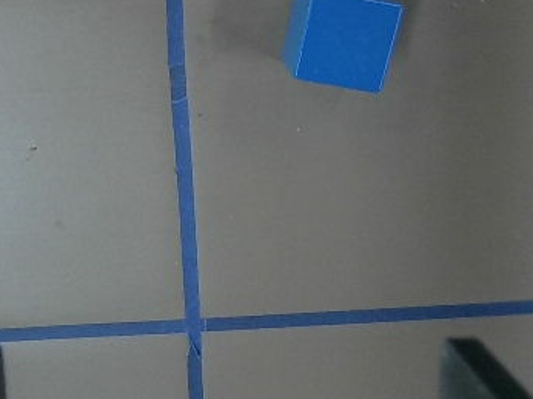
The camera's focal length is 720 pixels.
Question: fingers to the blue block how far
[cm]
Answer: 25.0cm.

